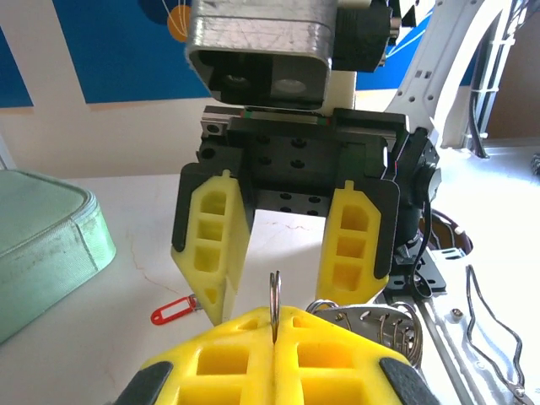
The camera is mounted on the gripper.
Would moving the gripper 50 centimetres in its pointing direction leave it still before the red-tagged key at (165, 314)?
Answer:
no
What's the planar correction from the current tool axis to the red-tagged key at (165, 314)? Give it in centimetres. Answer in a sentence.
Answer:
Aligning the claw with the red-tagged key at (165, 314) in the tool frame takes 11.5 centimetres to the left and 19.0 centimetres down.
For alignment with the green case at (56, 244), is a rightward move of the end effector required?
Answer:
no
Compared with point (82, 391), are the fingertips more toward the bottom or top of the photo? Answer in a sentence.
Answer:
The fingertips are closer to the top edge than point (82, 391).
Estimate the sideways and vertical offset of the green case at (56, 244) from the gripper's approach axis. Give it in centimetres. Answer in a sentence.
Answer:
The sideways and vertical offset from the gripper's axis to the green case at (56, 244) is 23.6 centimetres to the left and 12.5 centimetres down.
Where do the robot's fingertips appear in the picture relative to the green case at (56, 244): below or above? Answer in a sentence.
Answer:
In the picture, the robot's fingertips are below the green case at (56, 244).
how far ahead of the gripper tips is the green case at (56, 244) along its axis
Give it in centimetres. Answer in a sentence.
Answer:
Depth-wise, along the approach, the green case at (56, 244) lies in front of the fingers by 23.2 centimetres.
